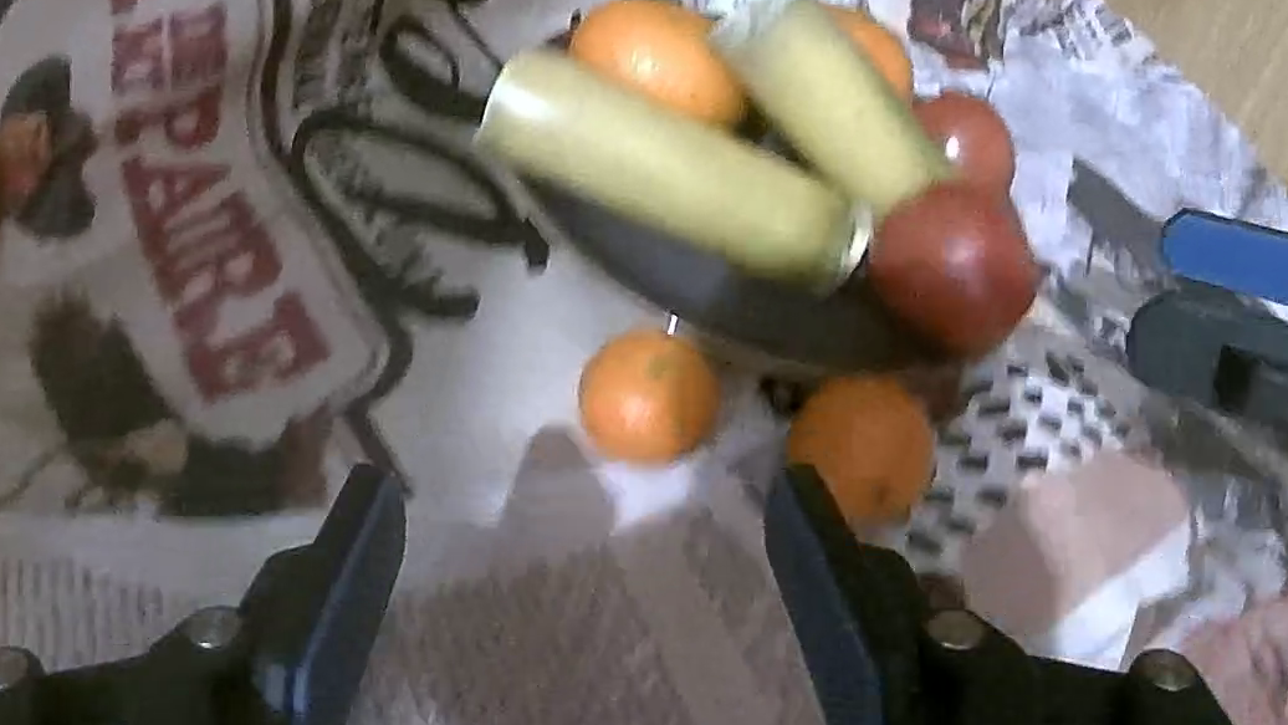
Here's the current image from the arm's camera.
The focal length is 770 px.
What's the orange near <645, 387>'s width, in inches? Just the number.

1.3

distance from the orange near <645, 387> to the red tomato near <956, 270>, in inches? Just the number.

3.4

